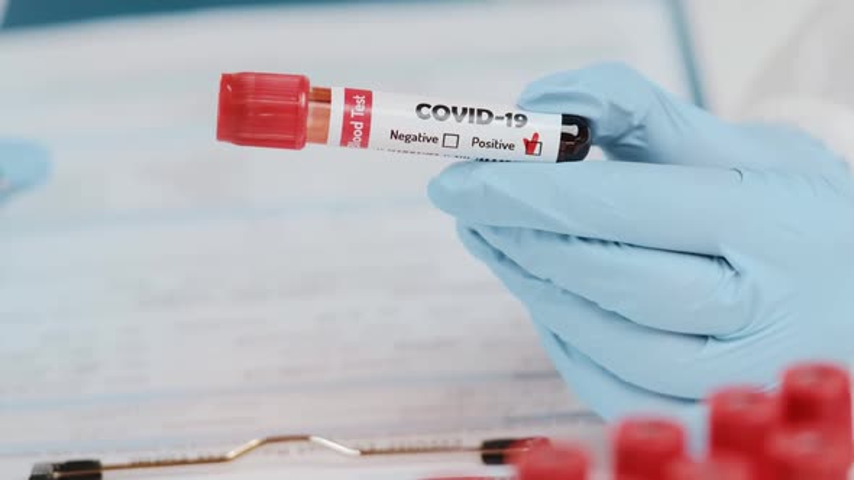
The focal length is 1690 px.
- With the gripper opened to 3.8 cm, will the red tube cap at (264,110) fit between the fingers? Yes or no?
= yes
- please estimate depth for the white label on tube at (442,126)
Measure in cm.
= 37.1
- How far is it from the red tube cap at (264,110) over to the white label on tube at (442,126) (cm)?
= 3.9
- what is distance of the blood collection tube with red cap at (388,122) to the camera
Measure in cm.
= 37.0
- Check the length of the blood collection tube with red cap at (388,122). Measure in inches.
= 3.2
